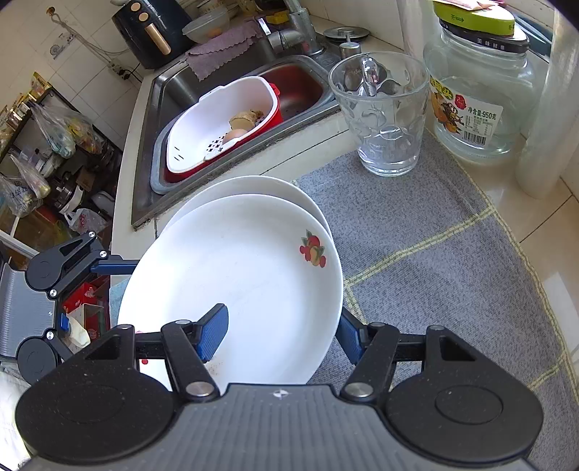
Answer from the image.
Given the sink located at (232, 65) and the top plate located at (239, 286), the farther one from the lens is the sink.
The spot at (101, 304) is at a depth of 110.4 cm.
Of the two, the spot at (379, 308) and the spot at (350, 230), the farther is the spot at (350, 230).
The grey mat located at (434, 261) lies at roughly 18.7 cm from the camera.
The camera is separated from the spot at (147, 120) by 51.4 cm.
